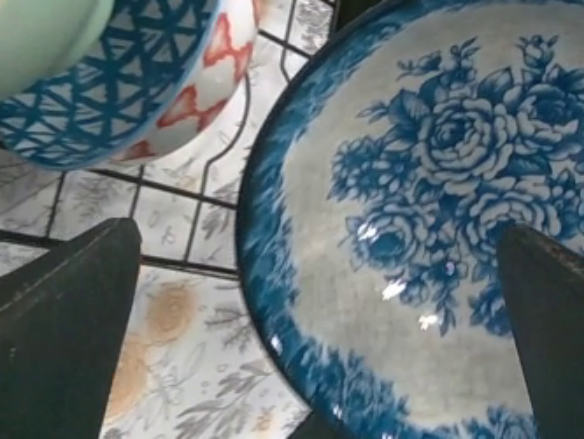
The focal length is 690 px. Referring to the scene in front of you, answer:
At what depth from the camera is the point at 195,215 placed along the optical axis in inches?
14.06

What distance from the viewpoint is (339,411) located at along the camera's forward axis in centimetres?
16.2

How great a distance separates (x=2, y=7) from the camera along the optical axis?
6.34 inches

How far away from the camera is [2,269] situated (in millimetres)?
289

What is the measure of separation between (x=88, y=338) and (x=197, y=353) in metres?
0.25

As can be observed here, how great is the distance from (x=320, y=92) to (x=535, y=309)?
62 mm

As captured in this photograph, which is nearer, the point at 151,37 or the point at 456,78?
the point at 456,78

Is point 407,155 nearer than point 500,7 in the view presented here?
No

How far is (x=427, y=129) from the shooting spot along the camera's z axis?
16.6 centimetres

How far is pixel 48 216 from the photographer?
0.986ft

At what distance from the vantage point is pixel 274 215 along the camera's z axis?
0.16m

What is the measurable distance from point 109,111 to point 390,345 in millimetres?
160

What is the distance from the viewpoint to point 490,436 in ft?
0.54

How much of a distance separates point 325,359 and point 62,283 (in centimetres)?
7.4

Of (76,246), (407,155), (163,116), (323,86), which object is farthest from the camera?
(163,116)

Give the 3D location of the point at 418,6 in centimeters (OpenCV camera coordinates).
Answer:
(2.5, -4.2, 13.1)

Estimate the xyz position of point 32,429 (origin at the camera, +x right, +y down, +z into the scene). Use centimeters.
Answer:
(-3.6, 2.9, 10.1)

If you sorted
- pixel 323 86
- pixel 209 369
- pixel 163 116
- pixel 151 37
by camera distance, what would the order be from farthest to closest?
1. pixel 209 369
2. pixel 151 37
3. pixel 163 116
4. pixel 323 86

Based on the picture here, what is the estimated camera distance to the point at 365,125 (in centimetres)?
16.1

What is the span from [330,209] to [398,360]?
41 millimetres

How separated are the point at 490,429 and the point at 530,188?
2.28 inches

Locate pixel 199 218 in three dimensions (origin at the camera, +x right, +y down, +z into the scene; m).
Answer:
(-0.048, -0.001, 0.359)

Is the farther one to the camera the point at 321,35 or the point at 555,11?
the point at 321,35
